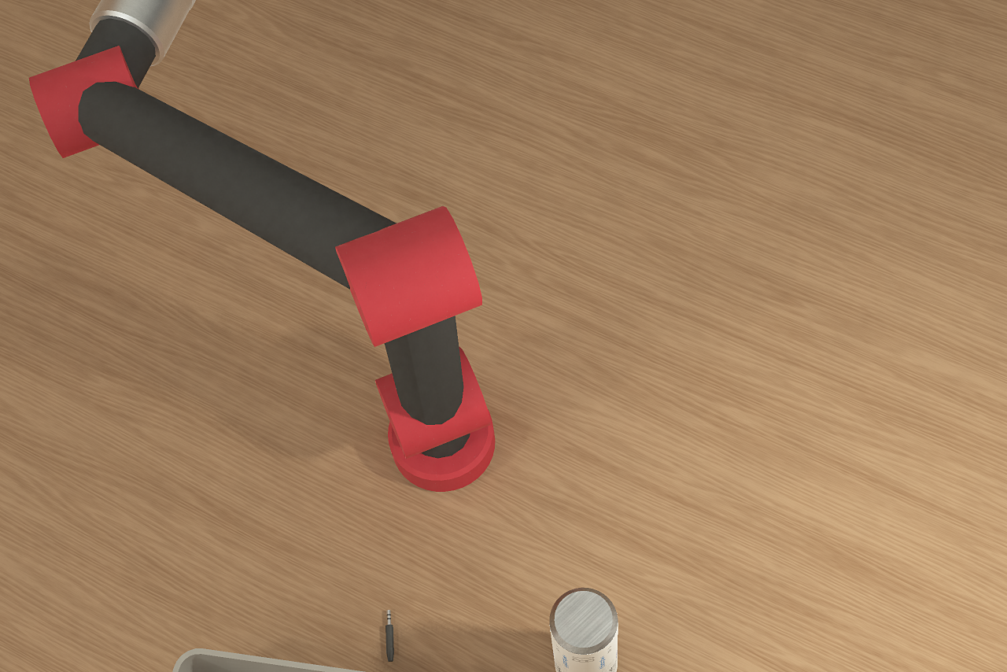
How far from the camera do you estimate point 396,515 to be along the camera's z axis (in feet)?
4.327

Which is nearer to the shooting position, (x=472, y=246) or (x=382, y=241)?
(x=382, y=241)

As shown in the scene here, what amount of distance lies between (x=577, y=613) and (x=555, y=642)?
0.097 feet

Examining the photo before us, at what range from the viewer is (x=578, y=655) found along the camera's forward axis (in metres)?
1.122

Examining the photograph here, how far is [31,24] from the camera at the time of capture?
1616 millimetres

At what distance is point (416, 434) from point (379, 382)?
0.057 m

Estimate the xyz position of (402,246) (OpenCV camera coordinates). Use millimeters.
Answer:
(-67, -59, 965)

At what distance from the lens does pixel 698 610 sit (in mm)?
1260

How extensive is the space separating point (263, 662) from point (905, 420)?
0.609 m

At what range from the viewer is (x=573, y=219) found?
4.762ft

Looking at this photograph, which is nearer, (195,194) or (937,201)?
(195,194)

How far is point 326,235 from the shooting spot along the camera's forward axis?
1.010m

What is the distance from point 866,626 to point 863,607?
0.65 inches

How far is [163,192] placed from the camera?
1500 mm

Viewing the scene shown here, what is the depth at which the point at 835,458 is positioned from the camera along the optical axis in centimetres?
131.6

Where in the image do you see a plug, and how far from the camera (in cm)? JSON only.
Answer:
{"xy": [389, 638], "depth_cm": 125.9}

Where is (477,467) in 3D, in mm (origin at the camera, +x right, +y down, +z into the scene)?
(-23, 117, 1307)
